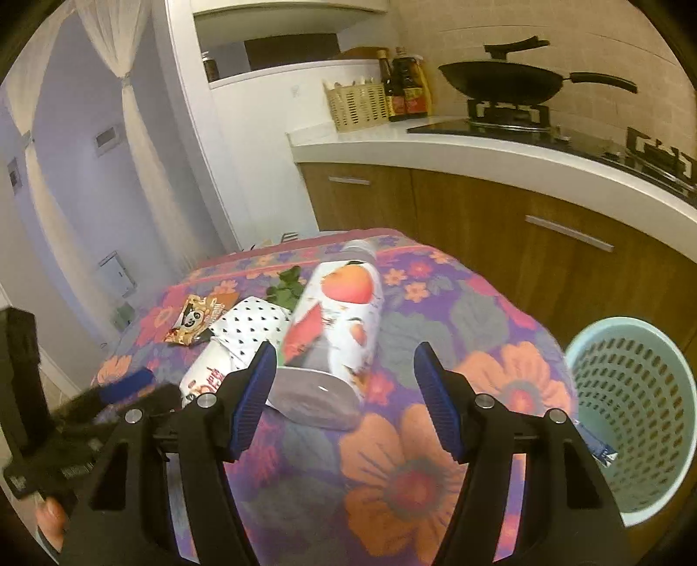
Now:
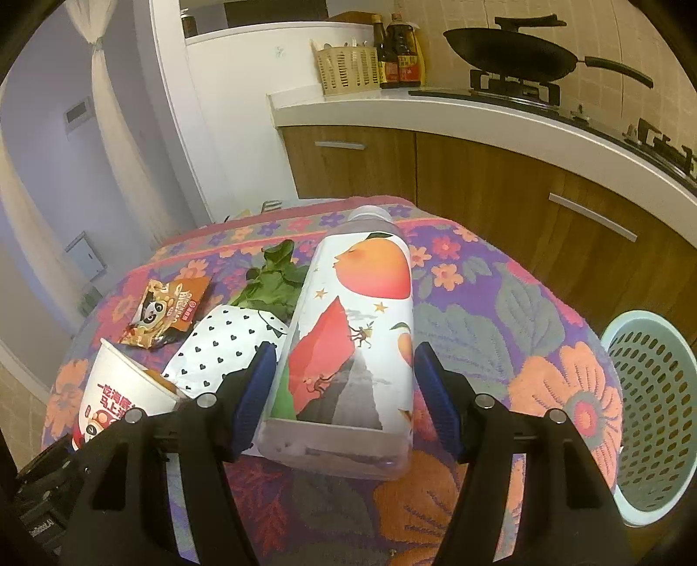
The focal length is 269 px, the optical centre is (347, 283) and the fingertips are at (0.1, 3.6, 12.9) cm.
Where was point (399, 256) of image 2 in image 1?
[367, 277]
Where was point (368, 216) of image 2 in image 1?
[355, 248]
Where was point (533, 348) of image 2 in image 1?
[476, 345]
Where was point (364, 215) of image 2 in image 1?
[352, 247]
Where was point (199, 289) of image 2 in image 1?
[230, 302]
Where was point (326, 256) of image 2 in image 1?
[317, 278]
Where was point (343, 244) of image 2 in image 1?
[329, 269]
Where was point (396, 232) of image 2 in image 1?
[369, 260]
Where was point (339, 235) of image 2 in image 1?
[329, 262]
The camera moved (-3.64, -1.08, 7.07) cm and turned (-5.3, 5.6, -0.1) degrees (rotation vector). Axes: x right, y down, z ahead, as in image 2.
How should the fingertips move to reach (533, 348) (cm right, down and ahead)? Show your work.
Match in image 1: (476, 345)
Lens distortion: too large to triangulate
Depth by eye ≈ 14.5 cm
Right of the camera ≈ 12.5 cm
Down from the camera ≈ 4.4 cm
From the fingertips = (right, down, depth) − fingertips = (12.5, 4.4, 14.5) − (0.1, 3.6, 12.9) = (12.4, 0.8, 1.6) cm
If I closed now, would that point be between the fingertips? no
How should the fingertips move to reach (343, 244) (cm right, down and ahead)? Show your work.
Match in image 1: (329, 269)
Lens distortion: small
With the camera's turn undone = (329, 269) rotated by (5.3, -5.6, 0.1) degrees = (302, 243)
Disparity in x = 302 − 343 = -41 px
Pixels from centre = 302 − 347 = -45 px
Depth = (focal length × move right − pixels from centre × move ahead) ÷ disparity = (269 × (-3.64) − (-45) × 7.07) ÷ (-41) = (-979.16 − (-318.15)) ÷ (-41) = -661.01 ÷ (-41) = 16.1 cm
Right of the camera = (x − centre x) × depth ÷ focal length = (343 − 347) × 16.1 ÷ 269 = -0.2 cm
Down from the camera = (y − centre y) × depth ÷ focal length = (244 − 283) × 16.1 ÷ 269 = -2.3 cm
From the fingertips = (right, down, depth) − fingertips = (-0.2, -2.3, 16.1) − (0.1, 3.6, 12.9) = (-0.3, -5.9, 3.2) cm
If I closed now, would that point be between the fingertips? no
